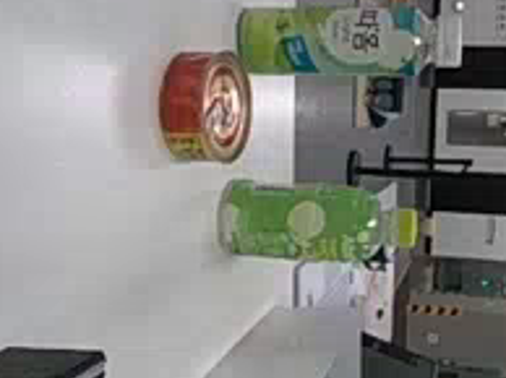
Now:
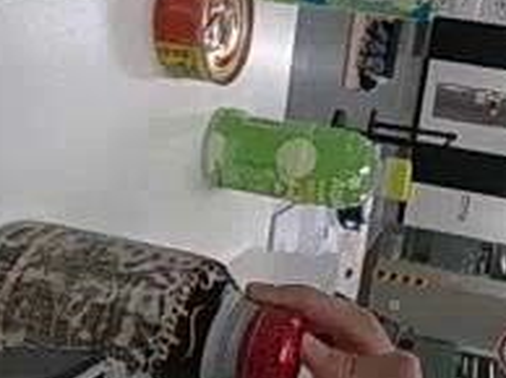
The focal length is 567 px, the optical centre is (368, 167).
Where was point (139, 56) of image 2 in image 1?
[148, 147]
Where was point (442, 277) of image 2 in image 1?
[477, 304]
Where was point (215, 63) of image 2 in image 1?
[219, 144]
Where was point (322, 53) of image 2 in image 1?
[330, 97]
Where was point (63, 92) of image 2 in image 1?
[84, 194]
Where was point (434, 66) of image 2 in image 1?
[442, 95]
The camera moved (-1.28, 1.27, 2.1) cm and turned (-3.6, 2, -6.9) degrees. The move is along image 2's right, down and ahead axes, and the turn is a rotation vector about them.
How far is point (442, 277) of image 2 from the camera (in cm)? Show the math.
In image 1: (477, 304)
Lens distortion: small
Corrected for the turn = (477, 304) rotated by (3.6, -2, 6.9) degrees = (441, 277)
Parallax in x = 441 − 442 = -1 px, too small to triangulate
Depth ≈ 766.3 cm
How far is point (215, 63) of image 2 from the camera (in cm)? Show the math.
In image 1: (219, 144)
Lens distortion: small
Corrected for the turn = (219, 144) rotated by (3.6, -2, 6.9) degrees = (203, 89)
Parallax in y = 89 − 63 = 26 px
Pixels from centre = 89 − 167 = -78 px
Depth = (focal length × move down − pixels from centre × move ahead) ÷ parallax = (567 × 1.27 − (-78) × 2.1) ÷ 26 = (720.09 − (-163.8)) ÷ 26 = 883.89 ÷ 26 = 34.0 cm
